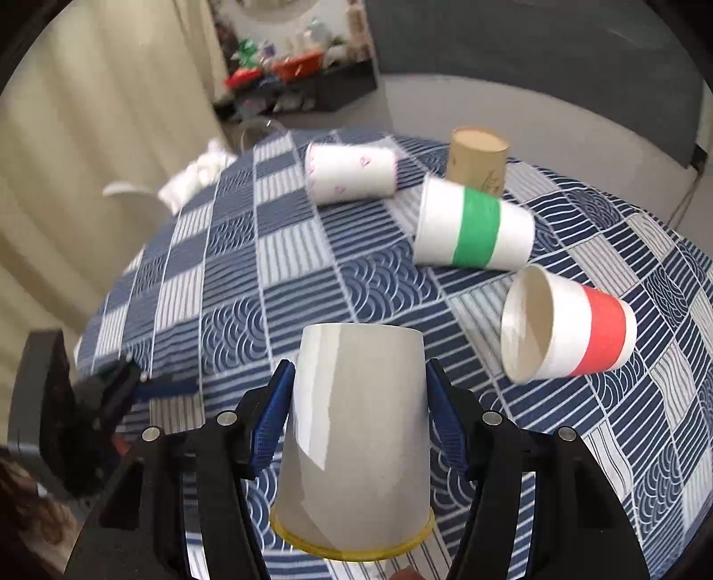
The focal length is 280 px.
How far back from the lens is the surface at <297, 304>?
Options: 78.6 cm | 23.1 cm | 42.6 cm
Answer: 23.1 cm
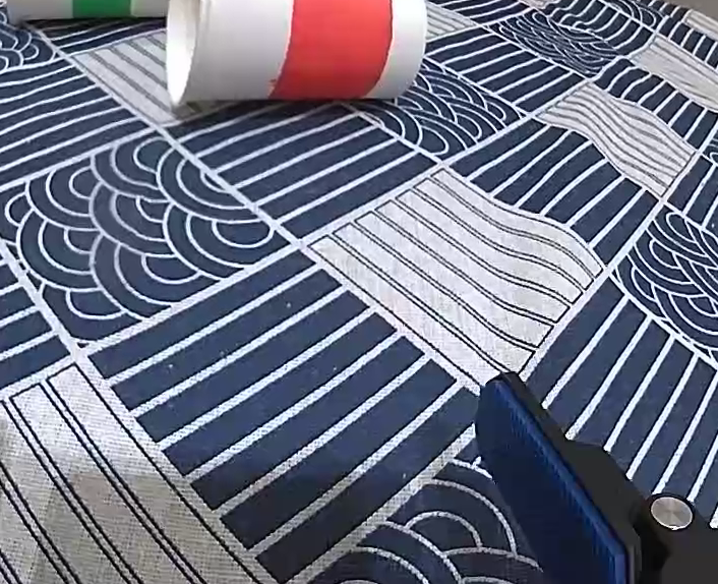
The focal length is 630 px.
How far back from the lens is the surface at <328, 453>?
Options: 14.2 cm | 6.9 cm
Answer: 14.2 cm
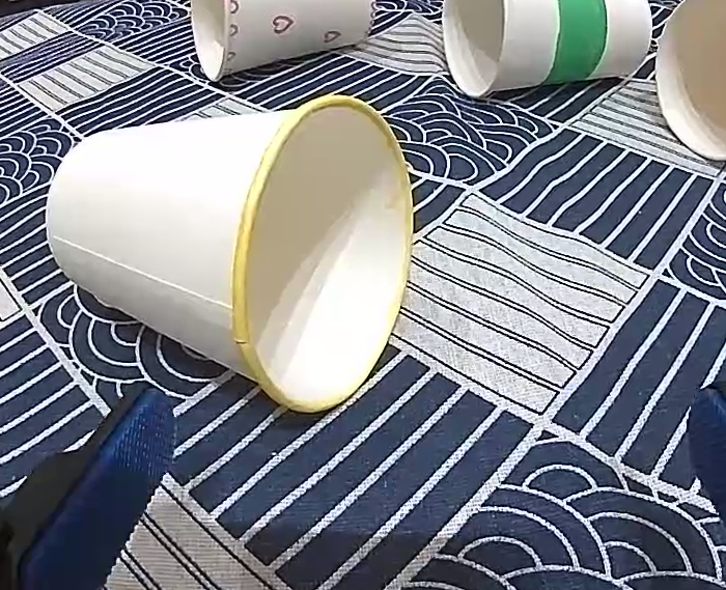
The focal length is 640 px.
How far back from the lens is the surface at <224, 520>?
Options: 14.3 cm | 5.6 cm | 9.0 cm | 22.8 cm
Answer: 14.3 cm
